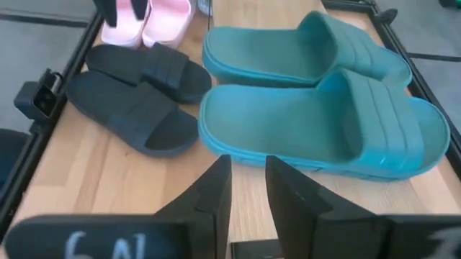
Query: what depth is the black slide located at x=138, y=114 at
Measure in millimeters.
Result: About 351 mm.
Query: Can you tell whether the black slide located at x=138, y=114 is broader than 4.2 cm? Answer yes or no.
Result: yes
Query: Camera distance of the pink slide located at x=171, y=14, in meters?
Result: Somewhere near 0.53 m.
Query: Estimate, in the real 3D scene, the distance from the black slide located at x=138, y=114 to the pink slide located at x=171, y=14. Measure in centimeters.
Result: Estimated: 30 cm.
